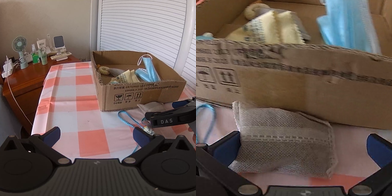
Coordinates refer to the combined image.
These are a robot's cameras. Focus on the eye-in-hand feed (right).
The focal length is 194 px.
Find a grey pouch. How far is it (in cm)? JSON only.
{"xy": [286, 142], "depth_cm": 13.1}
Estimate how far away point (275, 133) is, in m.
0.136
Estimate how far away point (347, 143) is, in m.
0.162
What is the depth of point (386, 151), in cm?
10.1
